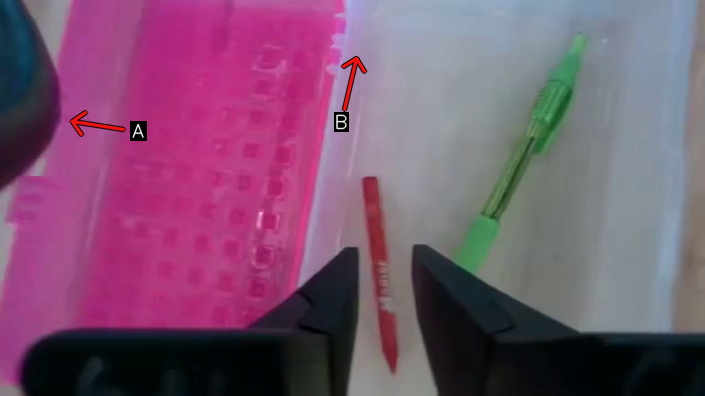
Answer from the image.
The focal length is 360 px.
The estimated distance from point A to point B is 14.7 centimetres.
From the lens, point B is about 17.8 centimetres away.
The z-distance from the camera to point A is 17.8 centimetres.
